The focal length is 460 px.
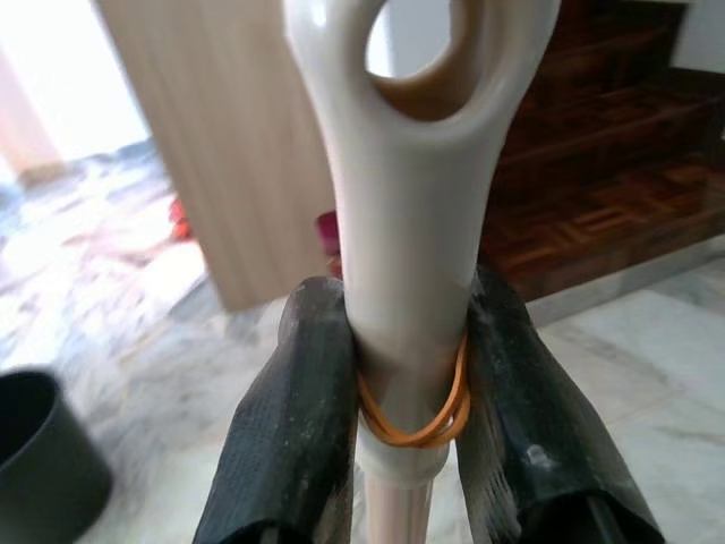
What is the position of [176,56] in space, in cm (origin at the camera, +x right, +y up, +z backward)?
(-40.2, 45.4, -98.0)

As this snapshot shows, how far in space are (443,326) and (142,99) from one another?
1.13 metres

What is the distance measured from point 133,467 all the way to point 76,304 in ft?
2.70

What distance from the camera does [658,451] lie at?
0.88 metres

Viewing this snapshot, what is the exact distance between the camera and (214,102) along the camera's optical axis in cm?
105.0

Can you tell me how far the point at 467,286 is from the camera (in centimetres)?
7.3

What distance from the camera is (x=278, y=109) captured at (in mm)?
1096

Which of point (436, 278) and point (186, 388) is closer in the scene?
point (436, 278)

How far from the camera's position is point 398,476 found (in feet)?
0.33

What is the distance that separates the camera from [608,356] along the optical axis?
1050 mm

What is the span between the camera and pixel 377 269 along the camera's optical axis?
0.07 meters

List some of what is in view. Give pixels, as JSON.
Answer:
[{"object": "broom handle", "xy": [414, 204]}]

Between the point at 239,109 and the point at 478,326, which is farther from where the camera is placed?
the point at 239,109

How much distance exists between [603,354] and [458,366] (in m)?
1.13

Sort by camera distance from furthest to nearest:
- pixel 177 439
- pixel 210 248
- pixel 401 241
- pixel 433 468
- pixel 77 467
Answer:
pixel 210 248
pixel 177 439
pixel 77 467
pixel 433 468
pixel 401 241

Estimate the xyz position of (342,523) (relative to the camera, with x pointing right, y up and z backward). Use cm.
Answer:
(-0.3, -3.7, -6.7)

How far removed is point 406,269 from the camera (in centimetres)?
6.4

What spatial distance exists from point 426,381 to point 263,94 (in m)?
1.11
